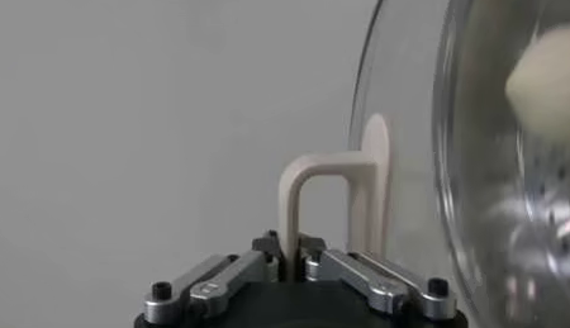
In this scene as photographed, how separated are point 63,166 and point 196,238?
190 mm

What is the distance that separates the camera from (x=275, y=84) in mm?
490

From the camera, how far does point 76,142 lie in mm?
502

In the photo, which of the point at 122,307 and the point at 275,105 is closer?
the point at 275,105

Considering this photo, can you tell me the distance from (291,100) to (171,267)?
0.263 metres

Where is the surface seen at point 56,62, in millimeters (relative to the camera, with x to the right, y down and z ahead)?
(-277, -122, 483)

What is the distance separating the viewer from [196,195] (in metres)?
0.517

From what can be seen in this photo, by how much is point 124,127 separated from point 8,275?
260 mm

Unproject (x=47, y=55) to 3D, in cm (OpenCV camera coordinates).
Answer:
(-28.7, -13.1, 48.1)

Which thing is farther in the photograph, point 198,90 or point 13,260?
point 13,260

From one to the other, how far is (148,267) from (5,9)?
0.361 m

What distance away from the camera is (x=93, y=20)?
0.474 m

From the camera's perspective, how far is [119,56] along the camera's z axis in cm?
48.2

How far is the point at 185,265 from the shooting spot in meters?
0.535

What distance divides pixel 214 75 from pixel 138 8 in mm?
118

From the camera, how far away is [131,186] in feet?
1.686

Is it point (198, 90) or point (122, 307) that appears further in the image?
point (122, 307)

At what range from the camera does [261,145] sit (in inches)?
19.86

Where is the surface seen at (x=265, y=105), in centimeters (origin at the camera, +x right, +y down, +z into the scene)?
(-2.4, -7.0, 49.5)

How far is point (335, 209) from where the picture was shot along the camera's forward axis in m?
0.521

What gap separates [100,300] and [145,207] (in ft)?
0.477
